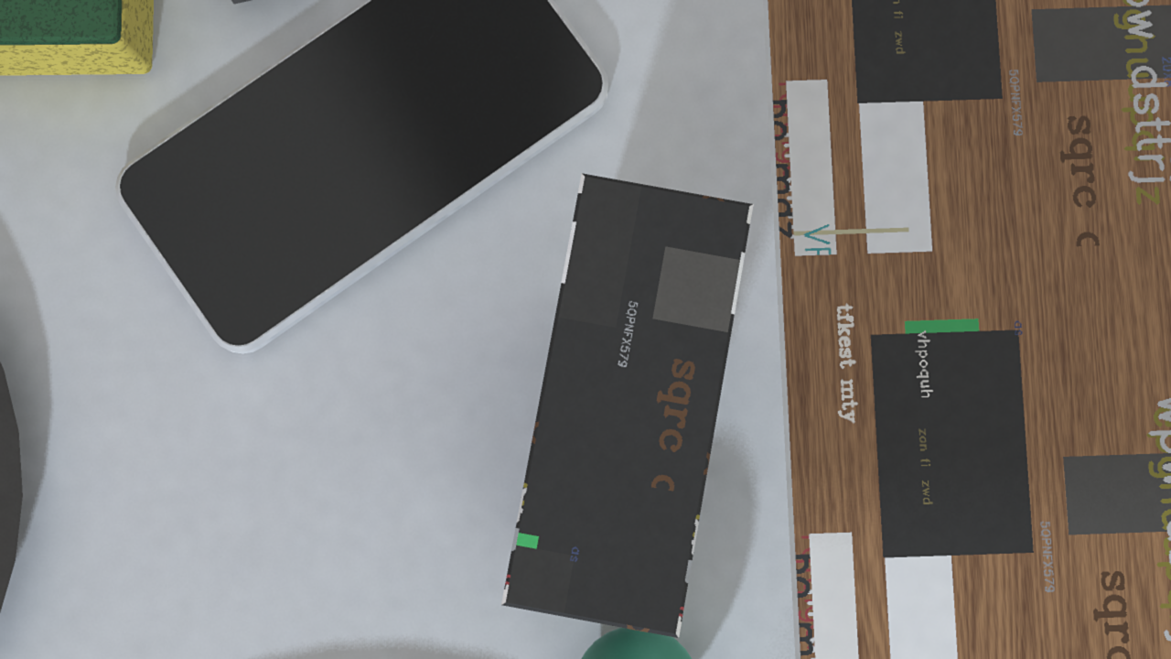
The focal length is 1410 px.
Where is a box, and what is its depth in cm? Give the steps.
Location: (628, 406)
Opposite edges: (590, 621), (668, 188)
Apparent size = sqrt((668 - 590)**2 + (621 - 188)**2) = 440 px
Physical size ~ 9.0 cm
Depth = focal length * physical size / apparent size = 1410 * 9.0 / 440 = 28.8 cm
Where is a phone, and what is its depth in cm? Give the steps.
Location: (352, 153)
Opposite edges: (299, 45), (427, 230)
Apparent size = sqrt((427 - 299)**2 + (230 - 45)**2) = 225 px
Physical size ~ 7.6 cm
Depth = focal length * physical size / apparent size = 1410 * 7.6 / 225 = 47.6 cm
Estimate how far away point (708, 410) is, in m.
0.287
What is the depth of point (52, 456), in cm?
46.2
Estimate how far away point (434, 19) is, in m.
0.471
